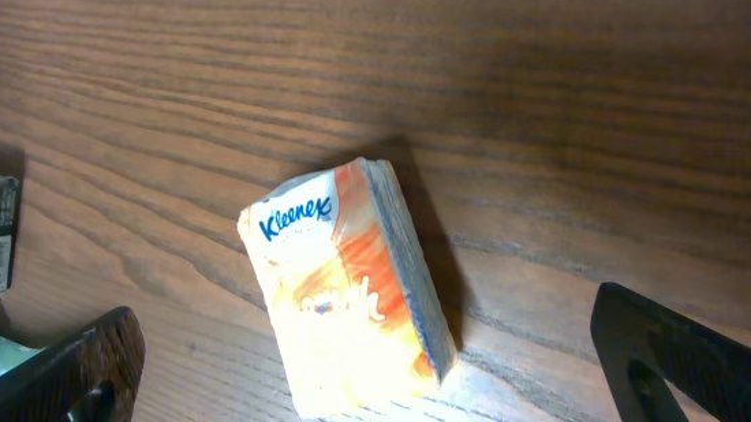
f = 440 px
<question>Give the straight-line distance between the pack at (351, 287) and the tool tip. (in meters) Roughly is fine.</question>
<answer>0.04 m.</answer>
